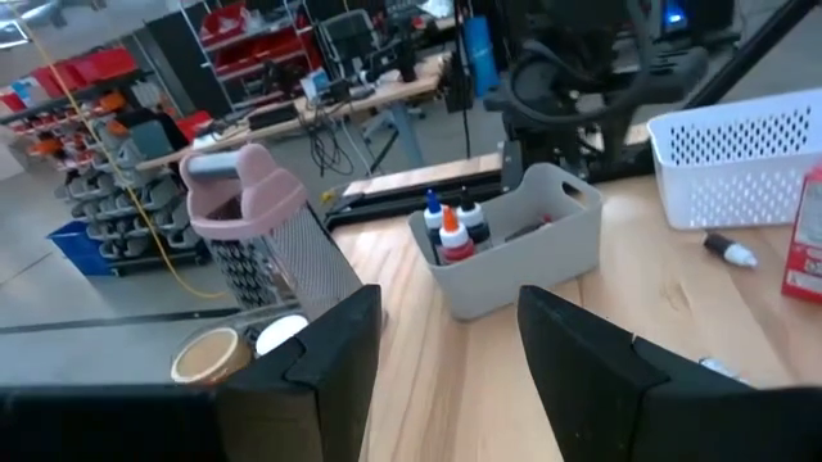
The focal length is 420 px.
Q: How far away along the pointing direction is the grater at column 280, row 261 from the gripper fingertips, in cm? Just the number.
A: 25.2
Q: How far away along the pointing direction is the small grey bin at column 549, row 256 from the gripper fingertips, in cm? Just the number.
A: 29.3
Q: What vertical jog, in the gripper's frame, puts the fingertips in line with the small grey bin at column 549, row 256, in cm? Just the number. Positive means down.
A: 10.9
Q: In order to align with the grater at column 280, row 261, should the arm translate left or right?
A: left
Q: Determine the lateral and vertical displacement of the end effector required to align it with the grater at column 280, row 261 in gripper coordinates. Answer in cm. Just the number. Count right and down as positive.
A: (-13.4, 9.7)
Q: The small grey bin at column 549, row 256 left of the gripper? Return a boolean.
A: false
